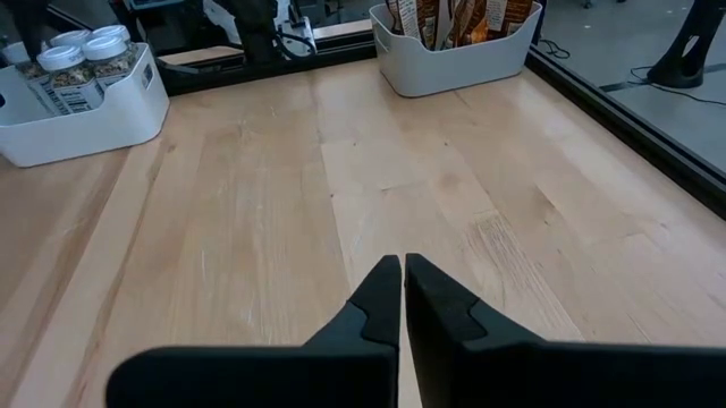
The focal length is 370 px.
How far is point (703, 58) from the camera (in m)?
1.931
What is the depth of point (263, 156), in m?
0.417
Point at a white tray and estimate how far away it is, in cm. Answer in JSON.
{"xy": [41, 139], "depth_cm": 42.1}
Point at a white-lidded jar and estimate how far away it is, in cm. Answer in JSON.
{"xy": [74, 84], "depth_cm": 42.8}
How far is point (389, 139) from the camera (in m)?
0.416
